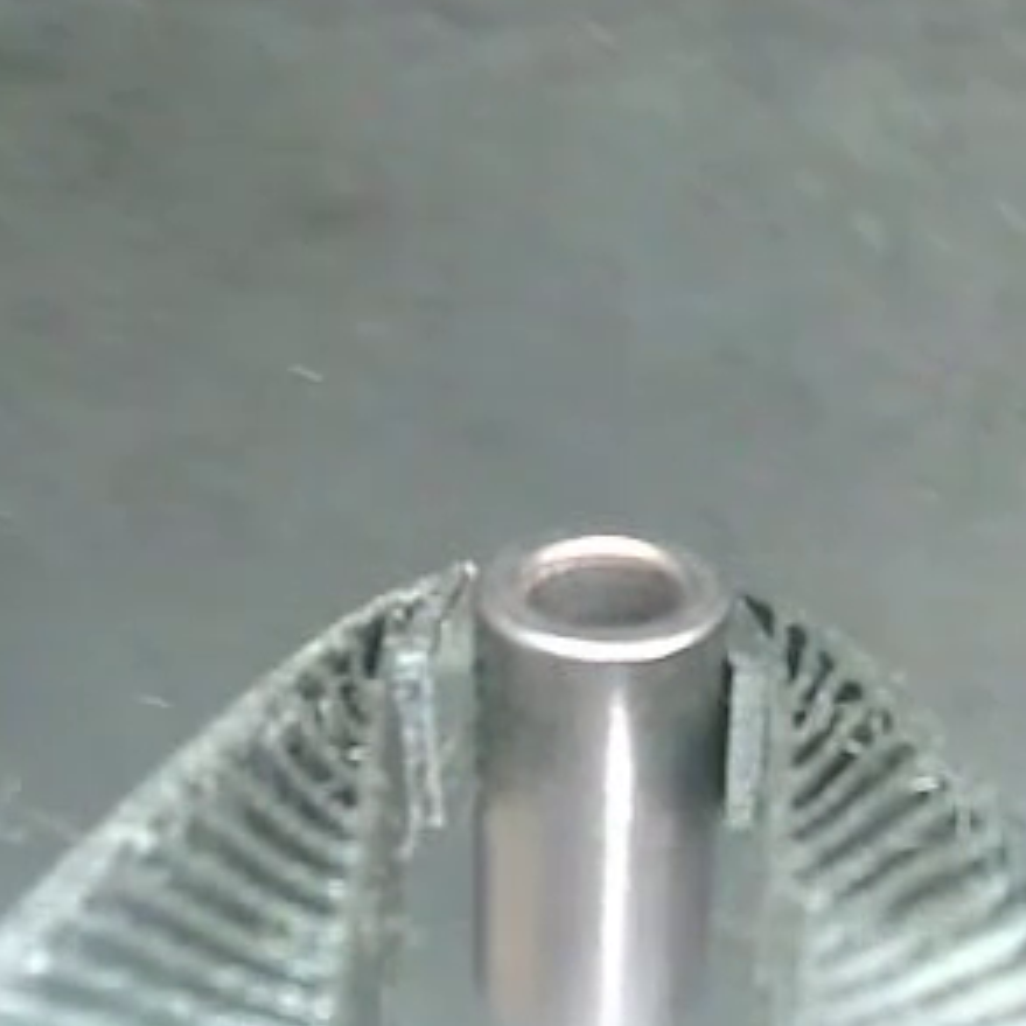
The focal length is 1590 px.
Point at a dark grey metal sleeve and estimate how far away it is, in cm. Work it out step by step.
Pixel: (604, 663)
Opposite edges: (477, 796), (723, 796)
Size in the image = 723 - 477 = 246 px
Real size: about 1.9 cm
Distance = focal length * real size / size in the image = 1590 * 1.9 / 246 = 12.3 cm
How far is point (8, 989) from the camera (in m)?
0.084
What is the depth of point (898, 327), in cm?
22.7
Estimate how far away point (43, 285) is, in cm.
22.6
